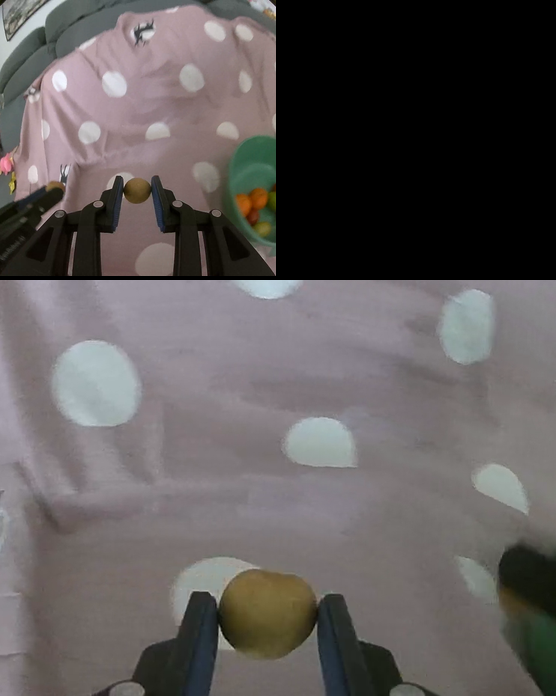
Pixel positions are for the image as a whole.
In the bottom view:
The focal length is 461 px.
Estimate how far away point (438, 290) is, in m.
0.34
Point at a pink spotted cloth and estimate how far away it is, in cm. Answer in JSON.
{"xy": [196, 318], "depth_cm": 32.6}
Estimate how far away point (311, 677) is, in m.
0.26
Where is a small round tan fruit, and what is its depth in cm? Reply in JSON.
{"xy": [269, 613], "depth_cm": 11.5}
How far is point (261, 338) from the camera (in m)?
0.34
